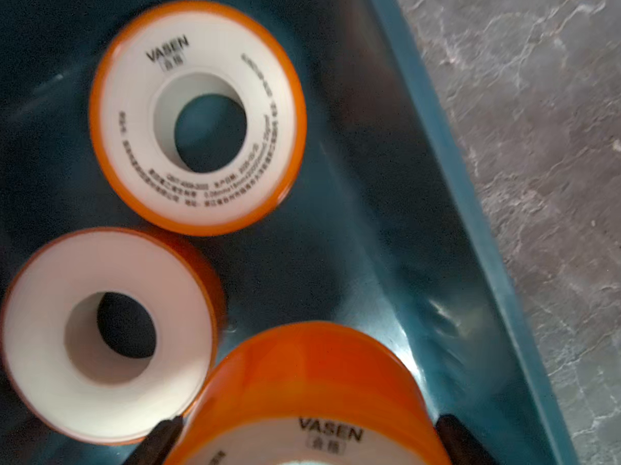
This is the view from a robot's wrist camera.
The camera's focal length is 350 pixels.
Prompt: Using the labelled roll at (192, 50) as the origin, is the orange sealing tape roll at (102, 396) up or down along the image's vertical axis?
Response: Down

Prompt: Is the labelled roll at (192, 50) wider than 4 cm in width?
Response: Yep

